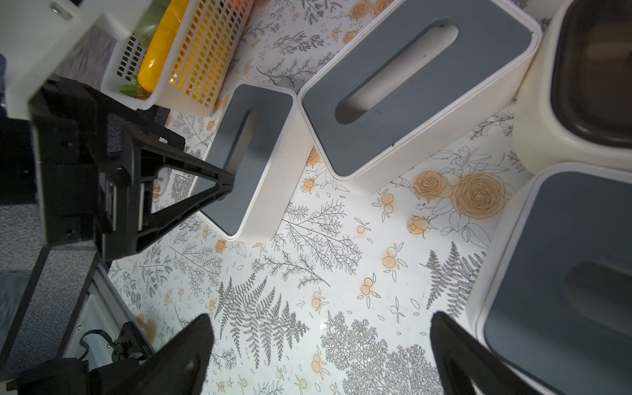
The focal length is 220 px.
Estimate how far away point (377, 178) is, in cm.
21.5
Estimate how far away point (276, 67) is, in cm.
36.6
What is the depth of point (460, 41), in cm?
17.7
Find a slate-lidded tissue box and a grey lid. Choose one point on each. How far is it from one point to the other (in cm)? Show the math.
Slate-lidded tissue box: at (262, 117), depth ≈ 27.3 cm
Grey lid: at (558, 324), depth ≈ 12.2 cm
Gap across the image ≈ 25.7 cm
Depth gap = 27.3 − 12.2 = 15.1 cm
Distance = √(gap across the image² + depth gap²) = √(25.7² + 15.1²) = 29.8 cm
